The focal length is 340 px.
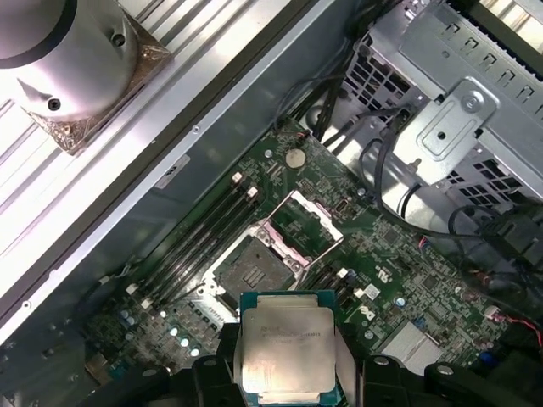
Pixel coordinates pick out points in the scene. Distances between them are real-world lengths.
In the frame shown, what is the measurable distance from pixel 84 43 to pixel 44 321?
23.9cm

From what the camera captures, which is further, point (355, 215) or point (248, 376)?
point (355, 215)

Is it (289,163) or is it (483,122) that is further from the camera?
(289,163)

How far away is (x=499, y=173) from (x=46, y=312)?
1.189 feet

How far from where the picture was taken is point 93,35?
30.6 cm

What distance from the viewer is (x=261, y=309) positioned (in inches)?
6.14

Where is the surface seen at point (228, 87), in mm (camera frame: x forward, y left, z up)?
(194, 24, 69)

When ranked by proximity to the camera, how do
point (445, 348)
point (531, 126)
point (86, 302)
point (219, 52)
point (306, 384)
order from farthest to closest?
point (219, 52) > point (445, 348) > point (86, 302) > point (531, 126) > point (306, 384)

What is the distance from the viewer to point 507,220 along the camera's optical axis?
26.0 centimetres

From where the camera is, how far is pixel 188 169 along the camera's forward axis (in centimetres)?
25.2

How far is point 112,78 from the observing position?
1.125 feet

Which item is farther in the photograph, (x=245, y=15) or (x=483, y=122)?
(x=245, y=15)

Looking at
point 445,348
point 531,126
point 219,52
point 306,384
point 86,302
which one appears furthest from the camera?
point 219,52

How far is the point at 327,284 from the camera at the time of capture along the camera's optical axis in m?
0.326

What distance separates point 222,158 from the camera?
0.300 metres

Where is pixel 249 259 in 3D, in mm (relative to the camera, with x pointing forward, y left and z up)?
(331, 20, -52)

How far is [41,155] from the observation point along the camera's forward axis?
0.372m

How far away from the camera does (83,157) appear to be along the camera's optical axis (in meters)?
0.371

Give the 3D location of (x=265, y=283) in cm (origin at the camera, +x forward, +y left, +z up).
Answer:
(32.9, 0.4, -7.4)

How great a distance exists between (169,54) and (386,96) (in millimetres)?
233

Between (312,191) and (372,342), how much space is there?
159 millimetres

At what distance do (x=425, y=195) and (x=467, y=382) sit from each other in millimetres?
279

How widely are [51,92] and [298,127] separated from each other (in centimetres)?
24.4
